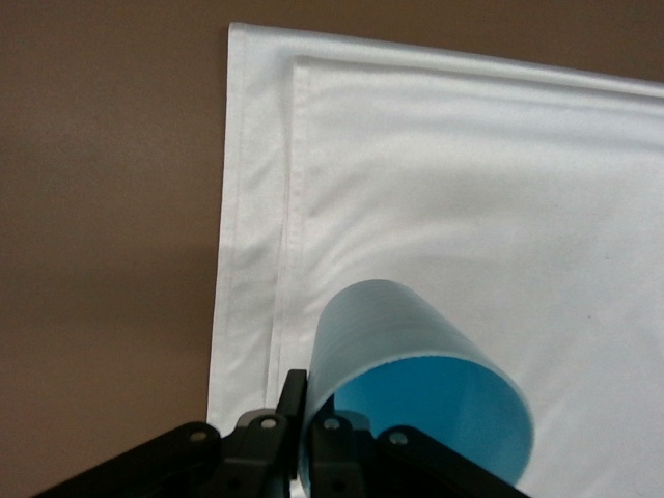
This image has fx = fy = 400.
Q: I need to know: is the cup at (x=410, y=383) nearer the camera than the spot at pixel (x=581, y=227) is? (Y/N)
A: Y
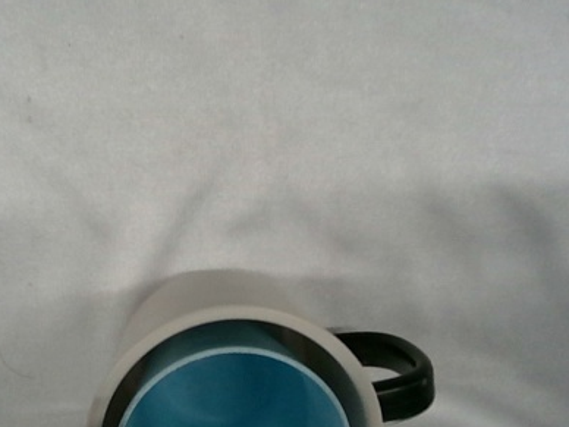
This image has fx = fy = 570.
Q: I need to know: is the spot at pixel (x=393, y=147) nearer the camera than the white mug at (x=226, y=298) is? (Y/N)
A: N
